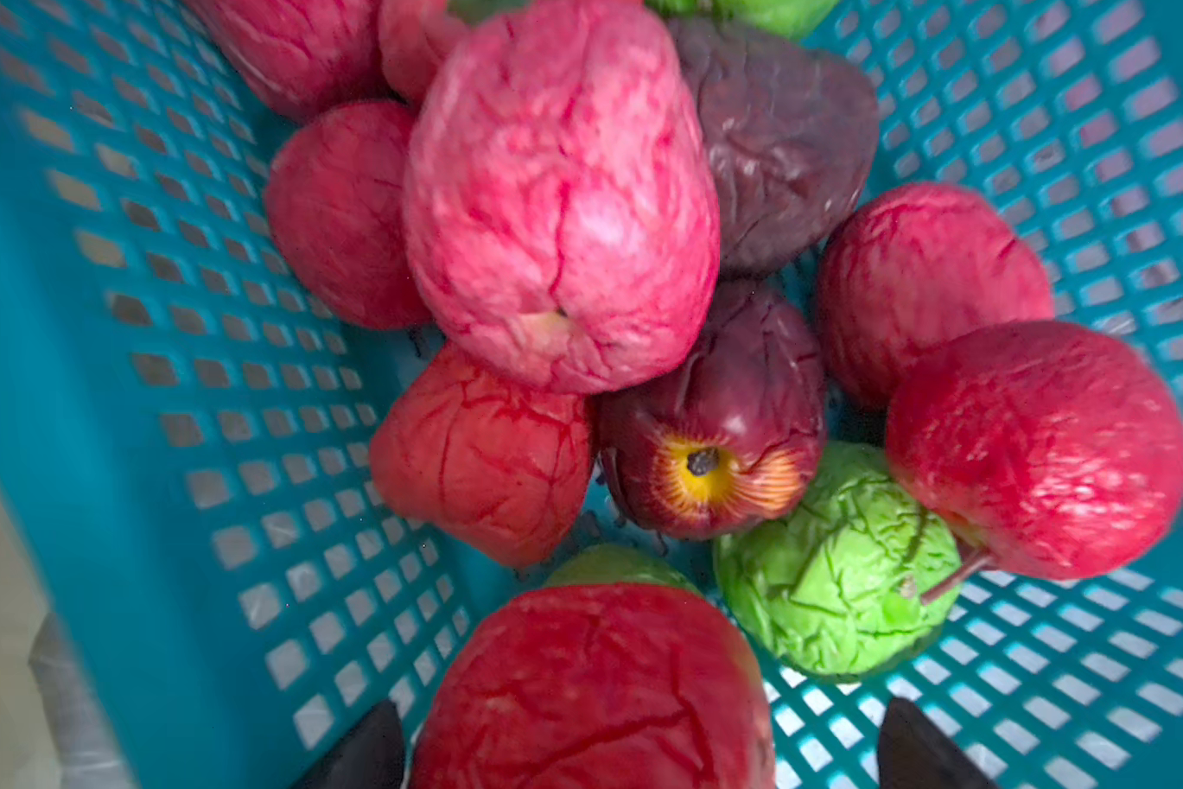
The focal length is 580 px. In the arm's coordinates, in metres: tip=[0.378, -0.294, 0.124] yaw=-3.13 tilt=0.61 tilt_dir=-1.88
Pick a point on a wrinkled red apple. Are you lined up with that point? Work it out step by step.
Wrinkled red apple: pixel (588, 755)
Spot straight below the gripper: (649, 731)
Error right in the picture ≈ -0.011 m
Error up in the picture ≈ 0.001 m
Picture right, in the arm's axes = (cos(yaw), sin(yaw)) = (cos(-3.13), sin(-3.13)) = (-1.000, -0.012)
Picture up, in the arm's axes = (-sin(yaw), cos(yaw)) = (0.012, -1.000)
Move = error right × picture right + error up × picture up = -0.011 × (-1.000, -0.012) + 0.001 × (0.012, -1.000) = (0.011, -0.001) m
Target = tip + move = (0.378, -0.294) + (0.011, -0.001) = (0.389, -0.295) m
Distance to move = √(0.011² + (-0.001)²) = 0.011 m
Lined up (within 0.02 m)? 0.011 < 0.02, so yes
